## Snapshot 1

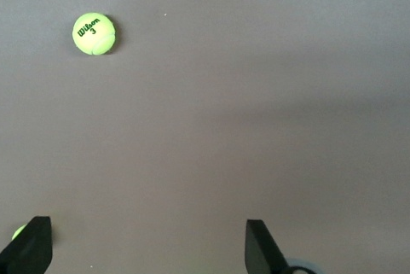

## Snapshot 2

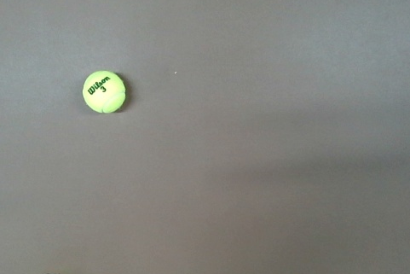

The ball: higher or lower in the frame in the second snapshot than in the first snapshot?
lower
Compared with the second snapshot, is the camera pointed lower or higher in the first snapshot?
lower
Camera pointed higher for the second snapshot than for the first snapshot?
yes
